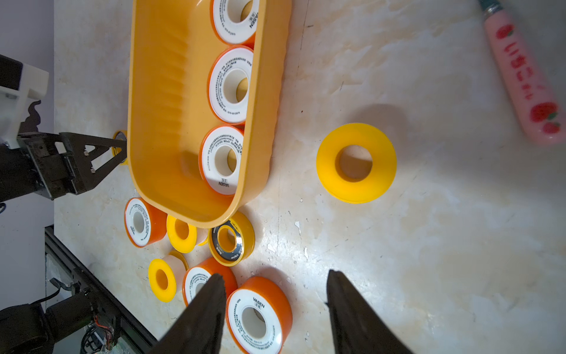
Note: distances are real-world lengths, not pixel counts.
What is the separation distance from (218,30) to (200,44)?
0.056m

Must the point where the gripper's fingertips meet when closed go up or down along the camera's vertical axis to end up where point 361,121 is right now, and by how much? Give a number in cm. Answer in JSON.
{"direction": "up", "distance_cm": 9.1}

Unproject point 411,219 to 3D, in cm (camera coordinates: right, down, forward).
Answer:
(10.9, 3.6, 16.0)

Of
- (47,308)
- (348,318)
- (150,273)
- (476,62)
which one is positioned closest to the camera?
(348,318)

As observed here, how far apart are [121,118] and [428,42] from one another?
17.31 inches

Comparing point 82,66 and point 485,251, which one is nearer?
point 485,251

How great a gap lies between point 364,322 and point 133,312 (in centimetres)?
46.9

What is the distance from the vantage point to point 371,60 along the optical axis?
0.549 feet

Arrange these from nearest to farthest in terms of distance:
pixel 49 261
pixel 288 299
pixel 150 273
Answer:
pixel 288 299 < pixel 150 273 < pixel 49 261

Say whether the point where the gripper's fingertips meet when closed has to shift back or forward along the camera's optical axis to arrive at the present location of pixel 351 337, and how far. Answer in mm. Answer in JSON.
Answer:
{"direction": "back", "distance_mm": 24}

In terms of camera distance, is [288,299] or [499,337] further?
[288,299]

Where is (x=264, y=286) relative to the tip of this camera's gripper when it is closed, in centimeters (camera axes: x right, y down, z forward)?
(-1.4, 6.5, 11.9)

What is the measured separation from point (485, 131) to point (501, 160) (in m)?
0.021

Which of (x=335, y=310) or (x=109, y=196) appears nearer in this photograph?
(x=335, y=310)

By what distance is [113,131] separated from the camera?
1.203 ft

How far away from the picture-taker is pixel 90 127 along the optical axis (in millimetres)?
409

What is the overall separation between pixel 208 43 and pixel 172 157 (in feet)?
0.474

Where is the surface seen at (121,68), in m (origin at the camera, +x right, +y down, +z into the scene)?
(-0.271, -0.166, 0.345)

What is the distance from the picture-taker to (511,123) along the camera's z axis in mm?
131

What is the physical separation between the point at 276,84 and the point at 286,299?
0.684ft

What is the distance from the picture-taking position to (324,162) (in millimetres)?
164

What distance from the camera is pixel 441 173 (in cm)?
15.0

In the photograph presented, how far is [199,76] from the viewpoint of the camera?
0.854 ft

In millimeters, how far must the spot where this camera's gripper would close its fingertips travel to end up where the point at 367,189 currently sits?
96

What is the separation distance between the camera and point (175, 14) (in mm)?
240

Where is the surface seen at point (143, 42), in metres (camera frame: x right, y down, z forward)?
(-0.151, -0.136, 0.224)

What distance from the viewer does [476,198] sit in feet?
0.465
